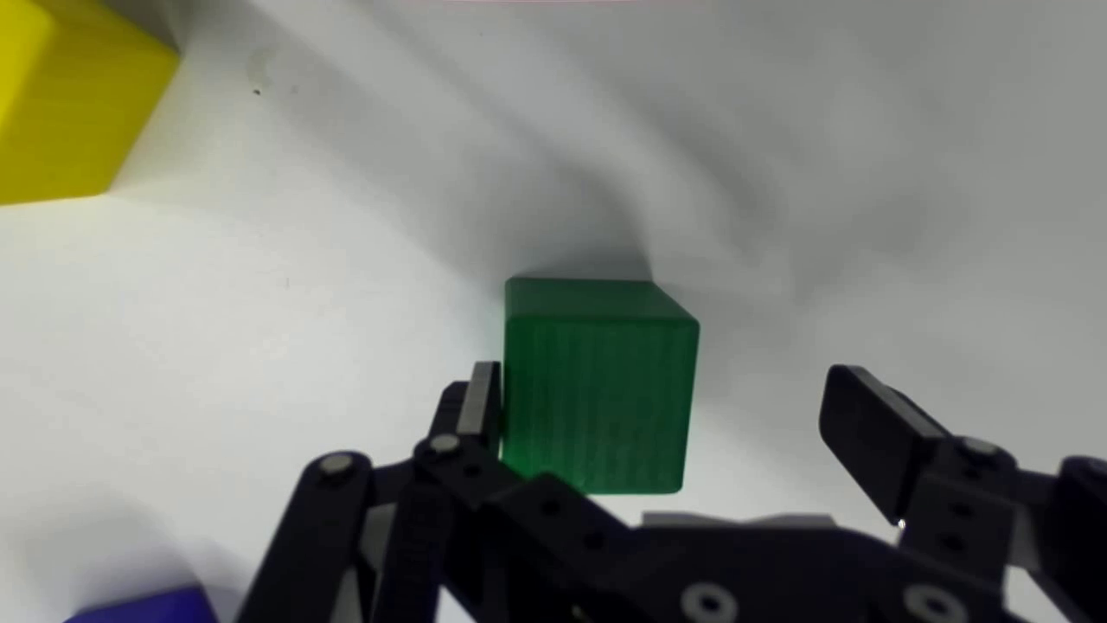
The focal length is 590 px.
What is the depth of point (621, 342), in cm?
15.1
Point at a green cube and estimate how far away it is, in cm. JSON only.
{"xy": [601, 401], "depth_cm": 15.5}
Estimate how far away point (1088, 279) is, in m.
0.21
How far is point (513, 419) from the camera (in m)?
0.15
